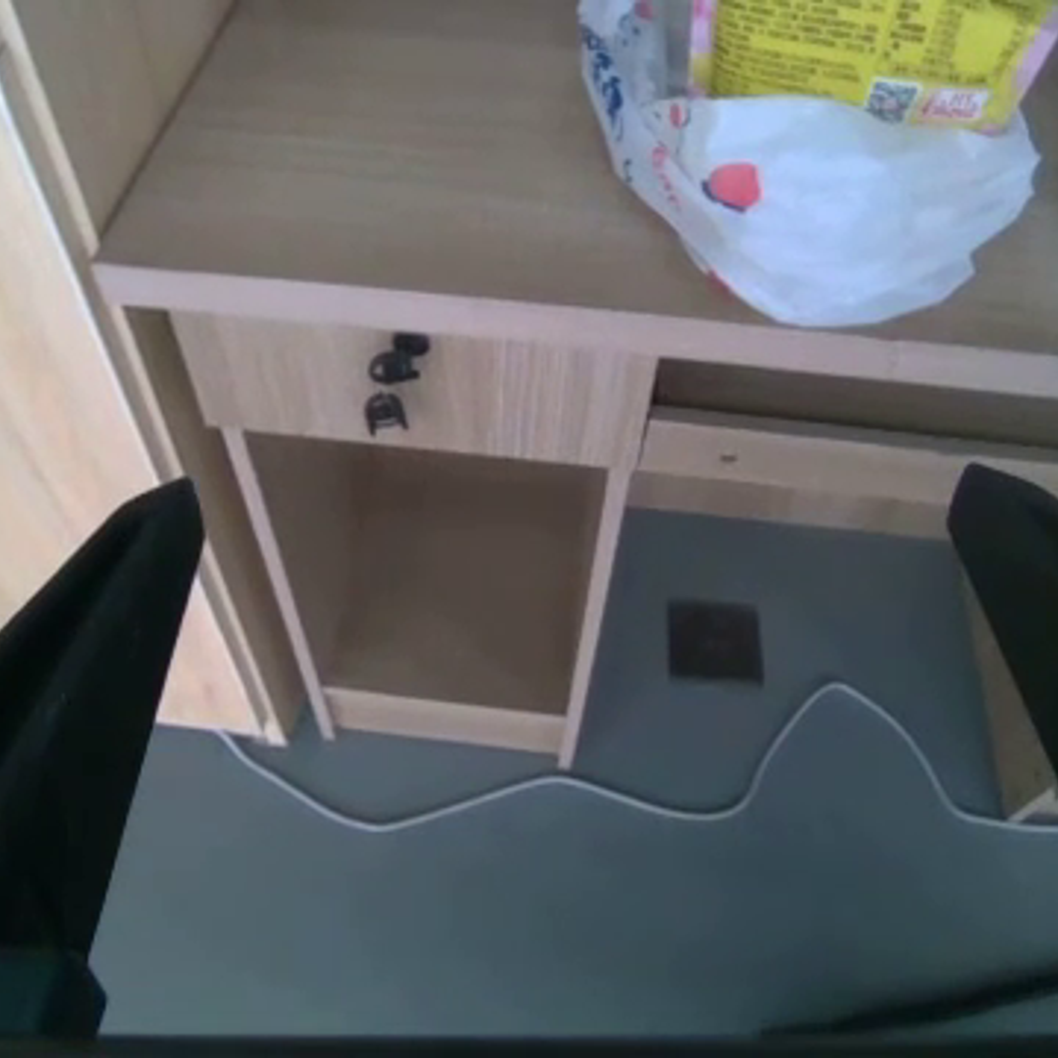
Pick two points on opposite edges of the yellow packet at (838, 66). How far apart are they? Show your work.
True span ≈ 15.9 cm
Opposite edges: (692, 66), (1038, 66)
Span in pixels = 1038 - 692 = 346 px
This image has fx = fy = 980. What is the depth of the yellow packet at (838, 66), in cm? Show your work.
Depth = focal length * true span / span in pixels = 980 * 15.9 / 346 = 45.0 cm
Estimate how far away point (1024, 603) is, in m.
0.114
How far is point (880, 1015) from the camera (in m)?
0.954
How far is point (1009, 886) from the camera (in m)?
1.017
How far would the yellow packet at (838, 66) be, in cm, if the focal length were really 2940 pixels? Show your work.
Depth = focal length * true span / span in pixels = 2940 * 15.9 / 346 = 135.1 cm
